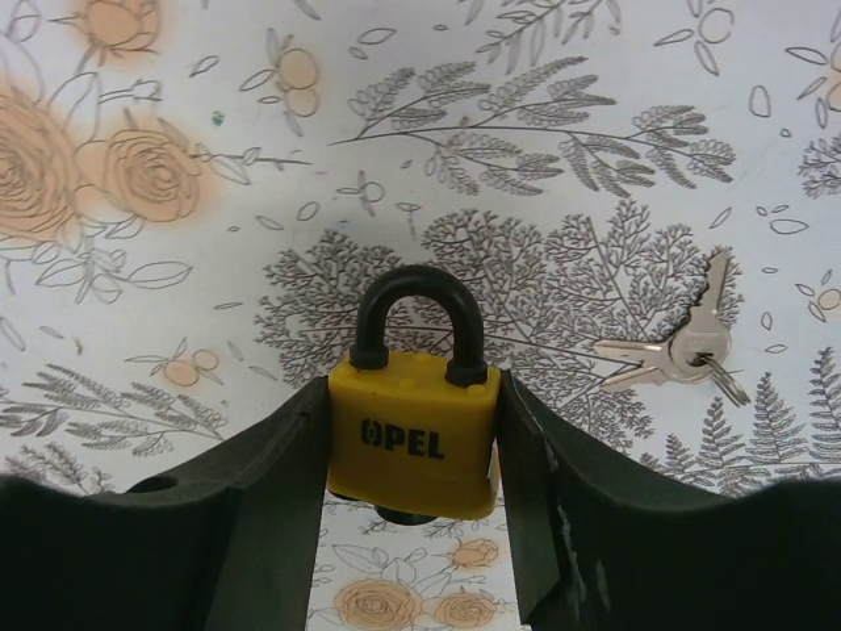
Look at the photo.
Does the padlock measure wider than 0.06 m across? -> No
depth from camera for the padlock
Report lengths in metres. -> 0.126 m
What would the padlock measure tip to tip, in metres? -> 0.064 m
